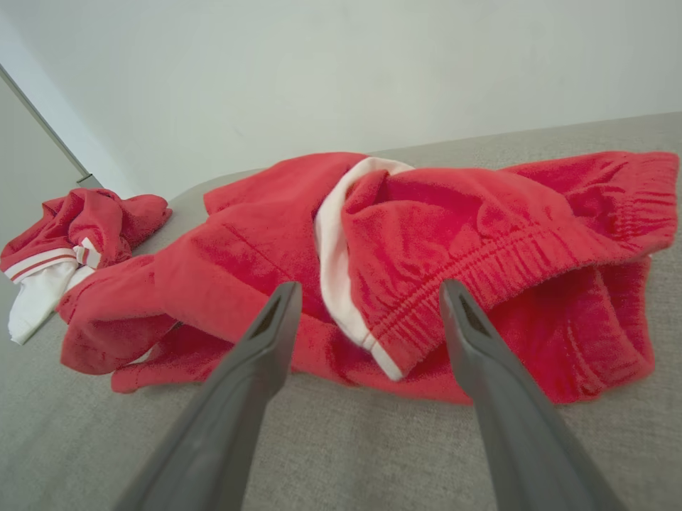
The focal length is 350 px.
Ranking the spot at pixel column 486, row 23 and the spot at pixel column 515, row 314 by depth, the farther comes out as the spot at pixel column 486, row 23.
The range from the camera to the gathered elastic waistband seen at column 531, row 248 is 0.105 m.
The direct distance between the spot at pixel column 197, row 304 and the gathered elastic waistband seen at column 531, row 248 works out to 0.133 m.
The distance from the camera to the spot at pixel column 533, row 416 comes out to 0.060 m.
